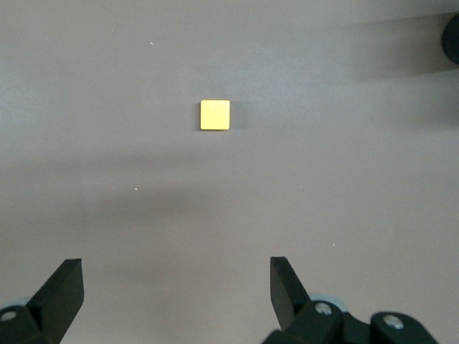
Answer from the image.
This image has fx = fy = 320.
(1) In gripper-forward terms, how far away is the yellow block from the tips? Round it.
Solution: About 39 centimeters.
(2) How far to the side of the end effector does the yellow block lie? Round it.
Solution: Around 4 centimeters right.
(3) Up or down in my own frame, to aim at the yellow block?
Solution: Up from the camera's view.
